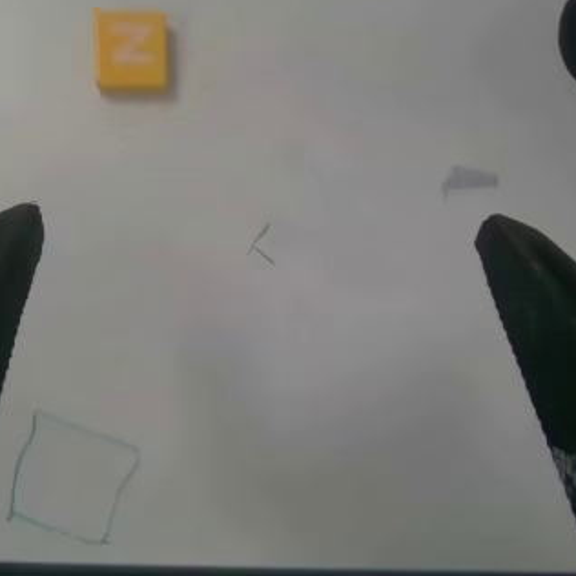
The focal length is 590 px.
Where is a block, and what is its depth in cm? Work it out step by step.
Position in the image: (130, 30)
Edges: (131, 11), (131, 90)
Span in pixels = 90 - 11 = 79 px
Physical span ≈ 3.2 cm
Depth = focal length * physical span / span in pixels = 590 * 3.2 / 79 = 23.9 cm
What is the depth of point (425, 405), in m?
0.288
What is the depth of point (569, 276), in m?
0.101
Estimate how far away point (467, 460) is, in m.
0.292
